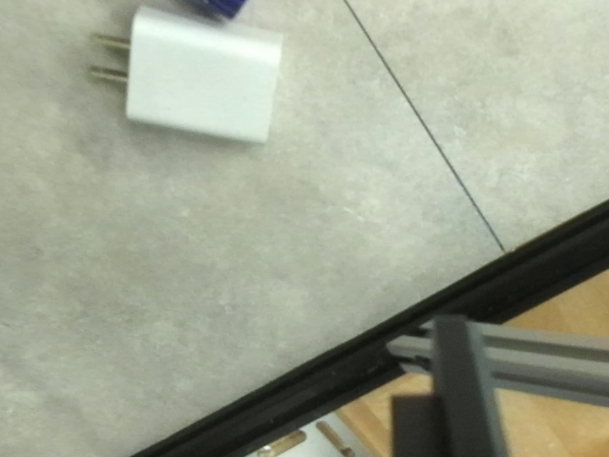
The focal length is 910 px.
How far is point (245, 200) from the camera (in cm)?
38.1
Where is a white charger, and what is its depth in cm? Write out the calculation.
Pixel: (198, 77)
Edge pixels: (174, 127), (192, 19)
Size in the image = √((192 − 174)² + (127 − 19)²) = 109 px
Real size ≈ 3.9 cm
Depth = focal length × real size ÷ size in the image = 910 × 3.9 ÷ 109 = 32.6 cm
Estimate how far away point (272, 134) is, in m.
0.37
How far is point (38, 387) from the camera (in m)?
0.43
